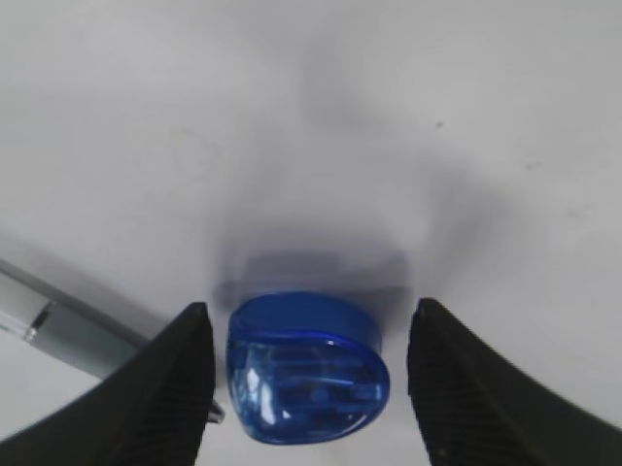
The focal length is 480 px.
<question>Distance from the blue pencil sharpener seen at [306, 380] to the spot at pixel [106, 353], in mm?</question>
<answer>53</answer>
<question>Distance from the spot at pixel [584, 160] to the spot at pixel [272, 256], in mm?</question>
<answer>78</answer>
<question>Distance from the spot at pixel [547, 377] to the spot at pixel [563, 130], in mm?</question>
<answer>72</answer>
